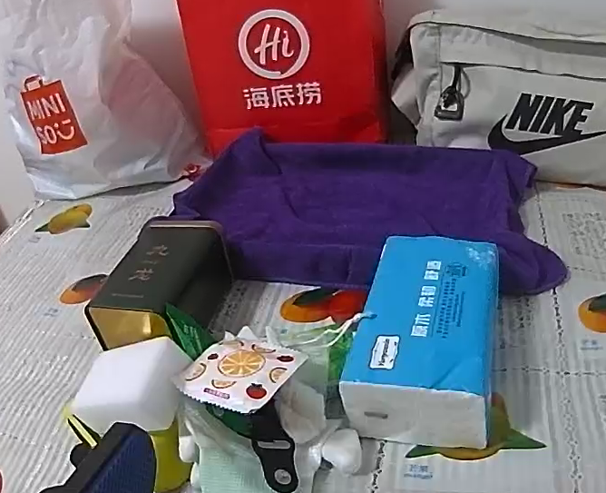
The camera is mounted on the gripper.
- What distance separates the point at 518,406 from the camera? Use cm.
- 34.5 centimetres
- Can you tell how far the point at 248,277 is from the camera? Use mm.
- 510 millimetres
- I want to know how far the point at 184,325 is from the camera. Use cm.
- 40.4 centimetres
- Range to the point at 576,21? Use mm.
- 562 millimetres
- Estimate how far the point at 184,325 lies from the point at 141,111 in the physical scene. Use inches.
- 13.9 inches
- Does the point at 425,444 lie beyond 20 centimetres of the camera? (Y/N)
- Y
